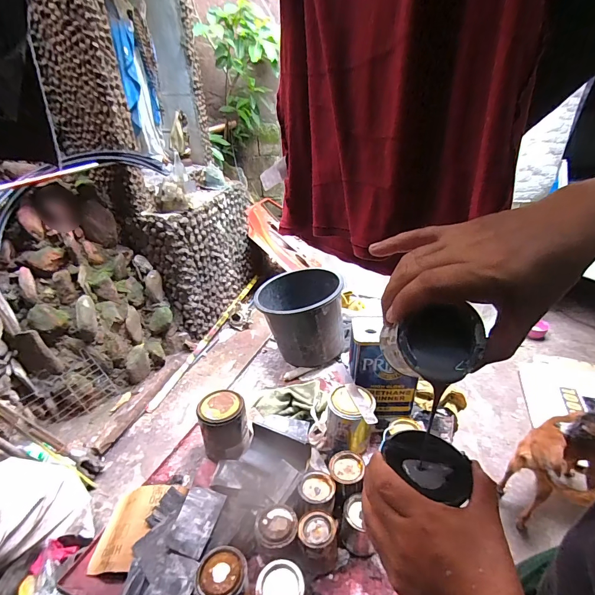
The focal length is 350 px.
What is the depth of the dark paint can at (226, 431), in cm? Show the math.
Edges: (218, 390), (231, 459)
True size: about 16.2 cm
Size in pixels = sqrt((231 - 218)^2 + (459 - 390)^2) = 70 px
Depth = focal length * true size / size in pixels = 350 * 16.2 / 70 = 81.0 cm
